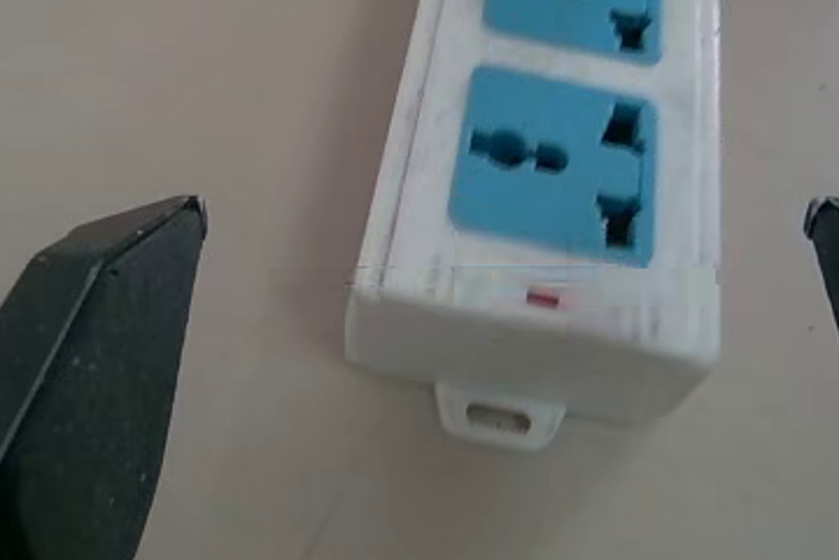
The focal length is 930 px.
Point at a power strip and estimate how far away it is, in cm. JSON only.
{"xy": [539, 255], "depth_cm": 13.8}
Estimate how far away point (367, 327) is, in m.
0.14
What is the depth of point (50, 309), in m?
0.07
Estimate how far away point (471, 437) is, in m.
0.15
